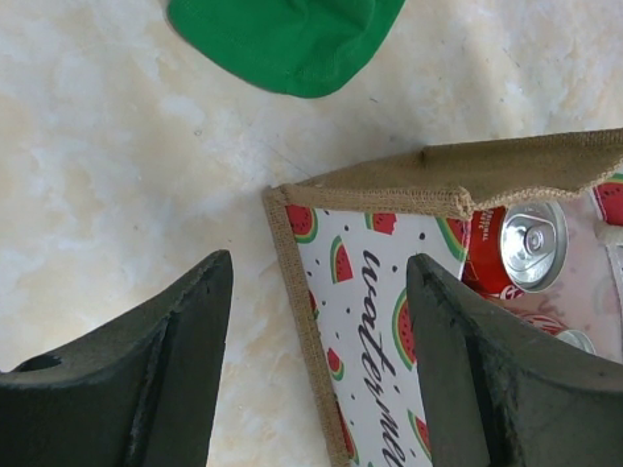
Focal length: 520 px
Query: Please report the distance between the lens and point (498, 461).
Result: About 8 cm.
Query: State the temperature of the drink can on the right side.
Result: I can't tell the can's temperature from a photo.
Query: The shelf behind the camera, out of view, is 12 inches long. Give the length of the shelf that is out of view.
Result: The shelf is 12 inches long.
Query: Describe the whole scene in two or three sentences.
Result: A dark two-fingered gripper reaches in from the bottom of the view over a pale, mottled surface. Beneath it is an open container with brown woven edging and a watermelon-patterned panel, with red cans beside the panel. Part of a green cloth item lies on the surface at the top.
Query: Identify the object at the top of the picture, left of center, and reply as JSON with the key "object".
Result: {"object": "green cloth item"}
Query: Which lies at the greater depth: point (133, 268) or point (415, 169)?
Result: Point (415, 169).
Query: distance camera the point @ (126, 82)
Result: About 27 cm.
